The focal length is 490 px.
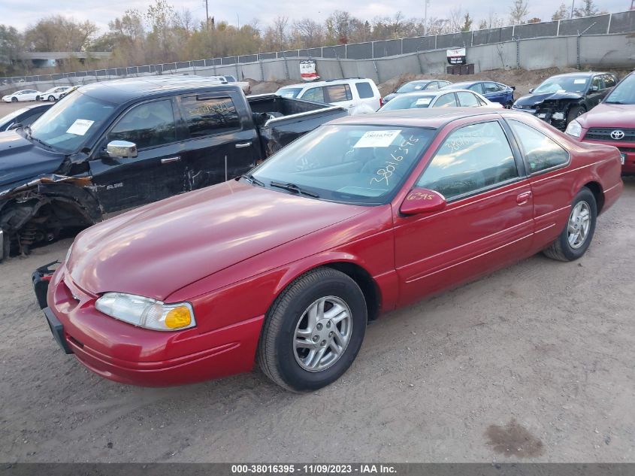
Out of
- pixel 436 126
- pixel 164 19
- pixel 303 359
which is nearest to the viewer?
pixel 303 359

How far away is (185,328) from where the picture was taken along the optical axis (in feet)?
7.98

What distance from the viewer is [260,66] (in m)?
40.2

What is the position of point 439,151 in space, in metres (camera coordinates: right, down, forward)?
(0.86, -0.60, 3.44)

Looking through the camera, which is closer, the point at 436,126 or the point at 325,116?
the point at 436,126

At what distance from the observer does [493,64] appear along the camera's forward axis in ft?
101

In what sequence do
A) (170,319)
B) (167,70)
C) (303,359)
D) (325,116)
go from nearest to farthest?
(170,319), (303,359), (325,116), (167,70)

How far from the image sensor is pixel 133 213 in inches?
144

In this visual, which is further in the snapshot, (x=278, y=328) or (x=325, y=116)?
(x=325, y=116)

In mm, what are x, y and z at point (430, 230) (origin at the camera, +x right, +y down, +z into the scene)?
(755, -50, 3293)

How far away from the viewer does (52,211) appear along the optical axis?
17.5ft

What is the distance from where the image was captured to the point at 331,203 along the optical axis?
319 centimetres

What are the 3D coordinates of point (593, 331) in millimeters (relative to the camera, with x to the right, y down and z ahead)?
(1985, 676, 3539)

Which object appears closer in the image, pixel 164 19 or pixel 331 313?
pixel 331 313

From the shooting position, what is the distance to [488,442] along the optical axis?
2533 mm

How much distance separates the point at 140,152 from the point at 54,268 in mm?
1558

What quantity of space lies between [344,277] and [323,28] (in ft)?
242

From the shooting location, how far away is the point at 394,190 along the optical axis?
3203 mm

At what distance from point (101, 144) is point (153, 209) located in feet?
7.05

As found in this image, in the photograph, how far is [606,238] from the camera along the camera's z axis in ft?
17.6

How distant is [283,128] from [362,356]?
380cm

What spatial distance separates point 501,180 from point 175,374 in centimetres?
271

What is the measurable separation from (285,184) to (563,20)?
101 feet
